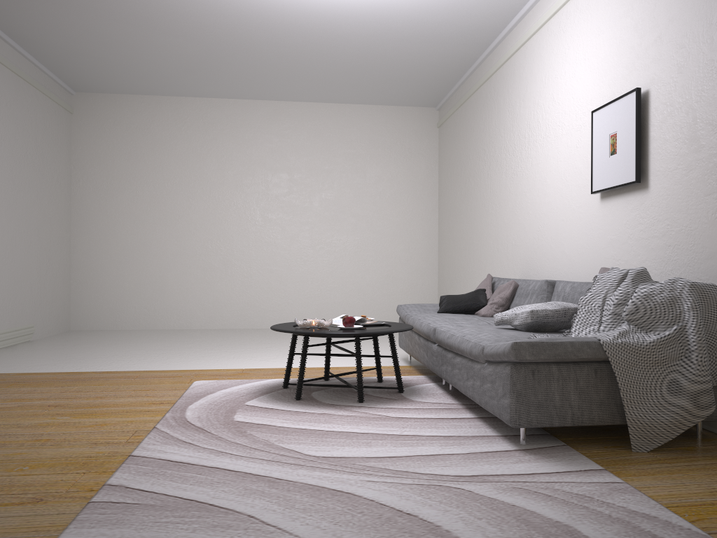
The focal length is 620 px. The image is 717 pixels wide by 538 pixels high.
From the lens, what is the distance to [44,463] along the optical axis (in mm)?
2584

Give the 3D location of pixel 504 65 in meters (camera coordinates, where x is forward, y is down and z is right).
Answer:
(6.28, -2.07, 1.23)

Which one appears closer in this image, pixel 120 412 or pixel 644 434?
pixel 644 434

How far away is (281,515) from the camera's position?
2.01 metres

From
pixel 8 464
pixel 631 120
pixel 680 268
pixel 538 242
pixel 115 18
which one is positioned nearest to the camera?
pixel 8 464

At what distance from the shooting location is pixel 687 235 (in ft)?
11.0

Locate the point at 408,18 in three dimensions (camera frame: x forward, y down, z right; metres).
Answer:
(5.89, -2.38, 0.24)

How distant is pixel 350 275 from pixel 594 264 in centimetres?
493

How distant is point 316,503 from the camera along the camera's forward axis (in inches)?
83.6

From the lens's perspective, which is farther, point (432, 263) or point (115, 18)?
point (432, 263)

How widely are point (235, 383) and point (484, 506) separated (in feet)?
8.70

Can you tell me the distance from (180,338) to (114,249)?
191 centimetres

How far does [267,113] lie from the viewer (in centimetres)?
874

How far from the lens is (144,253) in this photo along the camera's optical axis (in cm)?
850

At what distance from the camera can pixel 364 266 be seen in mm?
8941

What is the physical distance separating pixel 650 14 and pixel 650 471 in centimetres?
270

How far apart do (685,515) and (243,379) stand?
128 inches

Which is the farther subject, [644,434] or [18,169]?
[18,169]

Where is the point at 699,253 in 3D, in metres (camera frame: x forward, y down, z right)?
(3.26, -0.09, 1.66)

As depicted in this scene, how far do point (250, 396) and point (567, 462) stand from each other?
6.87 feet

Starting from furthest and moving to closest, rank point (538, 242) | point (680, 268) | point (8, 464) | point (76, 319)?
1. point (76, 319)
2. point (538, 242)
3. point (680, 268)
4. point (8, 464)

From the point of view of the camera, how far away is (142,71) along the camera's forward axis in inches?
295

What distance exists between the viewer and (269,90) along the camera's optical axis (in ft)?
27.1
